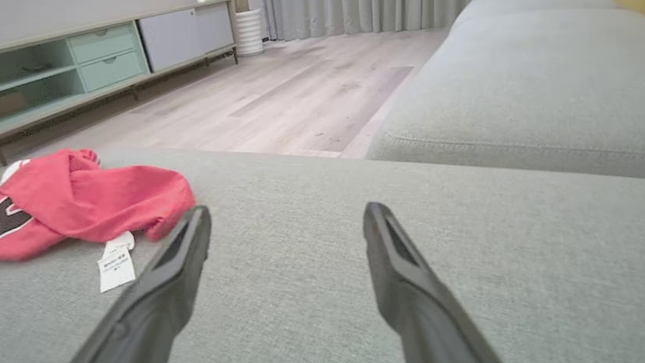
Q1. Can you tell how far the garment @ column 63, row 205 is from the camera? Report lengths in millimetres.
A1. It's 313 mm away.

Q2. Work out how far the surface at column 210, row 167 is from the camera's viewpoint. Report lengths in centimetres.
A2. Depth: 45.7 cm.

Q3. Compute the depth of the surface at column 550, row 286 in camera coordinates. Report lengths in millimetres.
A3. Depth: 232 mm.

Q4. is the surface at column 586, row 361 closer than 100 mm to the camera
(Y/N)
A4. N

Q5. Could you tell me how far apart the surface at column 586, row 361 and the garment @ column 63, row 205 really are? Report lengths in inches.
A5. I get 14.9 in.

